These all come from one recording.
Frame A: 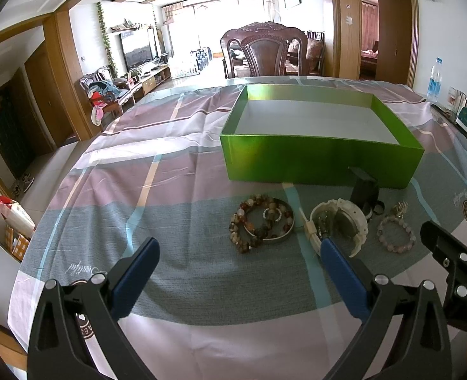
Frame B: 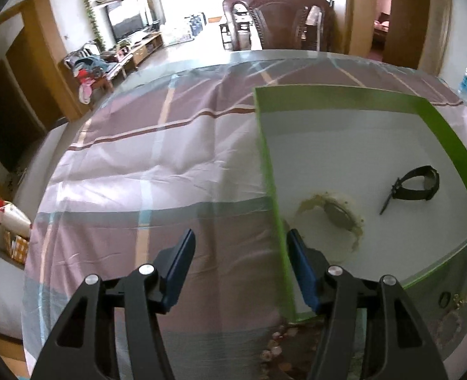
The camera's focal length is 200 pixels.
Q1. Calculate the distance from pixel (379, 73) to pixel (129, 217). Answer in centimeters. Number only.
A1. 62.4

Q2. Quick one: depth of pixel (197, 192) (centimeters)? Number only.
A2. 20.7

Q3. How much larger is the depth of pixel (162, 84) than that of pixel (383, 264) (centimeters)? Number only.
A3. 24.7

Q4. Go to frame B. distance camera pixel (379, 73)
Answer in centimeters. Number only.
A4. 33.9

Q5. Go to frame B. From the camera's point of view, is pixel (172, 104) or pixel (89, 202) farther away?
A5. pixel (172, 104)

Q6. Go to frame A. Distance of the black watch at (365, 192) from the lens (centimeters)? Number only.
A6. 16.3

